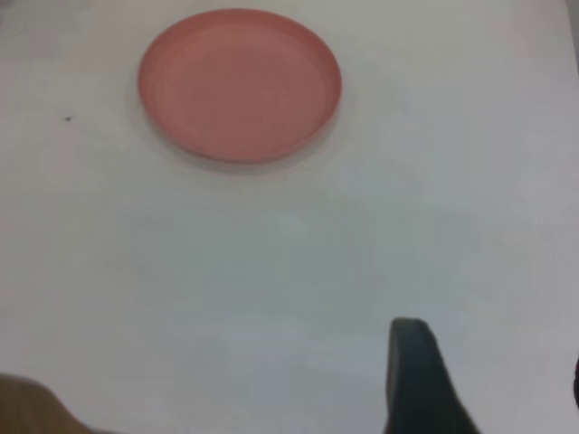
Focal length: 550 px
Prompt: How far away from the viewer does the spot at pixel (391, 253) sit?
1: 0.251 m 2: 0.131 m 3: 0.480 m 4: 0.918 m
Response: 3

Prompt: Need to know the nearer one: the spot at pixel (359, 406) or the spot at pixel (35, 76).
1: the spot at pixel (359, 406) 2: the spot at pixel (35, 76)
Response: 1

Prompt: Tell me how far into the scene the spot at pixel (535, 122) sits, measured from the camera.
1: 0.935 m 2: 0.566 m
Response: 2

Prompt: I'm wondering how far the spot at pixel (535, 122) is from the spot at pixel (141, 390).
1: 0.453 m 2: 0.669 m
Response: 1

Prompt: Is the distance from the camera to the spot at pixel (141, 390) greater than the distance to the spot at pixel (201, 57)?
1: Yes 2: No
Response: 2

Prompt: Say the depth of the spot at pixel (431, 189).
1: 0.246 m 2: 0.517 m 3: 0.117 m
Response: 2

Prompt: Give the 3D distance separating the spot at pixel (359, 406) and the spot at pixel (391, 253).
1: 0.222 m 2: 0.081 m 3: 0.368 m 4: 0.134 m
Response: 4

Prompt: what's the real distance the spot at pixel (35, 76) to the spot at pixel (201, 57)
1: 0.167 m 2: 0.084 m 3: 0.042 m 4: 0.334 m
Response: 1

